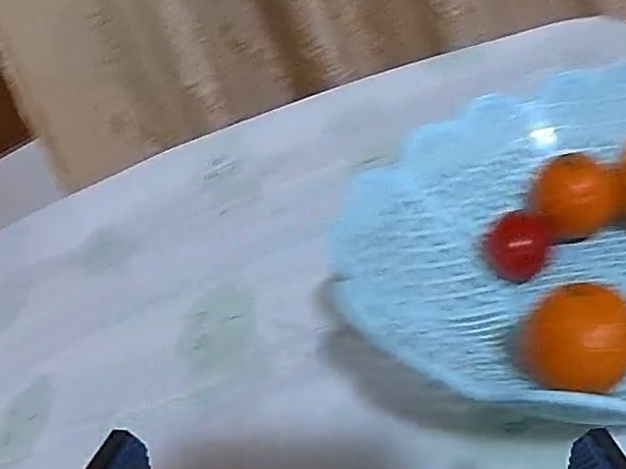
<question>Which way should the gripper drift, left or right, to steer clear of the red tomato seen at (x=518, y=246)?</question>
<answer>Left.</answer>
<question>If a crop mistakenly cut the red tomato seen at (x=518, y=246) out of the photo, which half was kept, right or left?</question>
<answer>Left.</answer>
